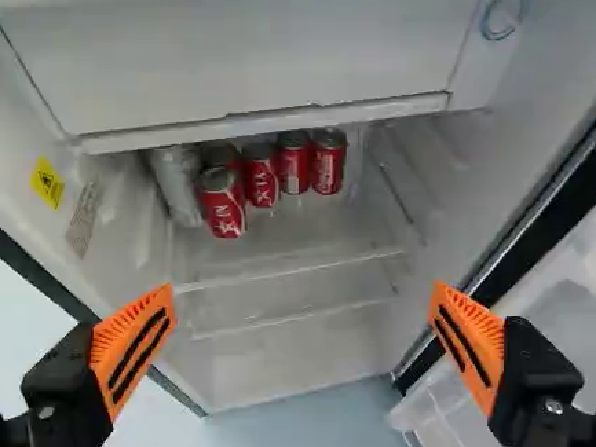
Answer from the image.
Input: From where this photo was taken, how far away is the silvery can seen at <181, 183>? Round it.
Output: 0.46 m.
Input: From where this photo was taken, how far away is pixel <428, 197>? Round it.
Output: 0.46 m.
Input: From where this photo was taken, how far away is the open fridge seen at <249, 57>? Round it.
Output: 0.24 m.
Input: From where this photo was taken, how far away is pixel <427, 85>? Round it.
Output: 0.29 m.
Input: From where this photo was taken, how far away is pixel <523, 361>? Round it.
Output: 0.12 m.
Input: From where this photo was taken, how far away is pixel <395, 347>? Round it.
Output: 0.67 m.
